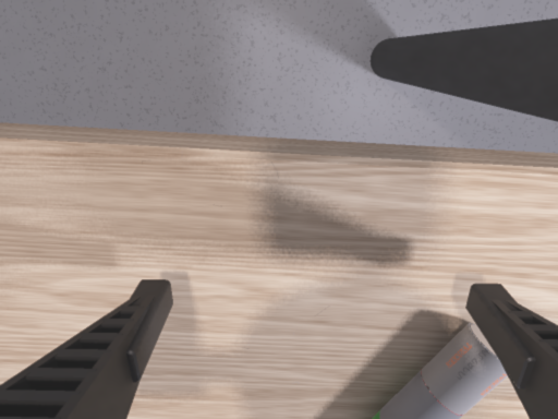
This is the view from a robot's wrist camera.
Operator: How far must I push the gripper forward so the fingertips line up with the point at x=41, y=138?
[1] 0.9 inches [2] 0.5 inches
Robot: 1
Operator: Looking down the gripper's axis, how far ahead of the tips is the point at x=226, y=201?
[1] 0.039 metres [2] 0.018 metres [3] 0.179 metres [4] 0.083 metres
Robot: 2
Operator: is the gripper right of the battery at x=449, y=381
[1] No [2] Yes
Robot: 1
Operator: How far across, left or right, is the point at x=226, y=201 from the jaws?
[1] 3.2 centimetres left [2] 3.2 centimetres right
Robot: 1
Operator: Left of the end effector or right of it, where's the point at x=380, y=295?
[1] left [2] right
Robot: 2
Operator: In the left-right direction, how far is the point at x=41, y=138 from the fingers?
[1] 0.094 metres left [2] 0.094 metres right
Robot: 1
